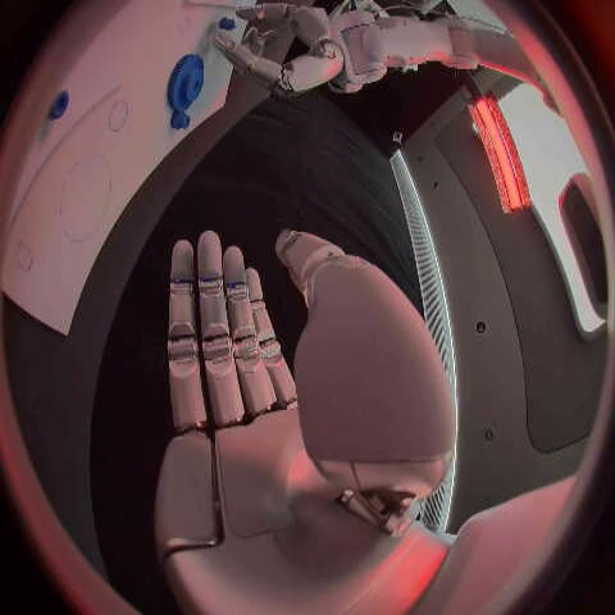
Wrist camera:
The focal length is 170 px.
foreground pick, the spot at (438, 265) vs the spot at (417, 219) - the spot at (438, 265)
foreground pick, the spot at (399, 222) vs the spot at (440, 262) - the spot at (440, 262)
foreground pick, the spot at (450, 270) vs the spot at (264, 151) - the spot at (264, 151)
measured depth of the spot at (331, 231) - 0.98 m
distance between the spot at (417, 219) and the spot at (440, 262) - 0.58 m
